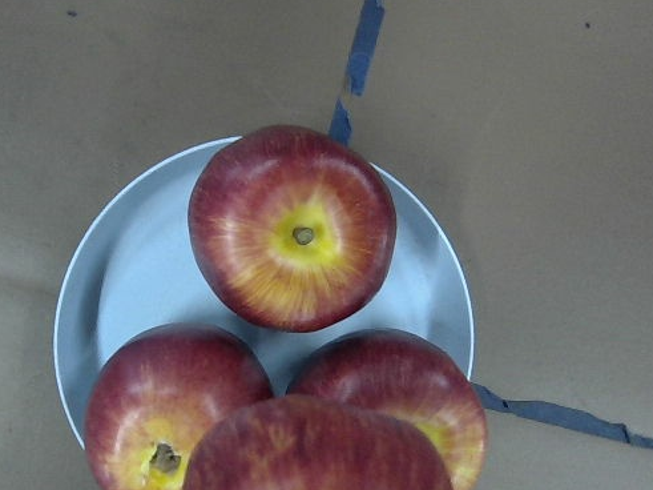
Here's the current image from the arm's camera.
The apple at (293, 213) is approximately 7 centimetres in width.
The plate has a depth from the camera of 28 centimetres.
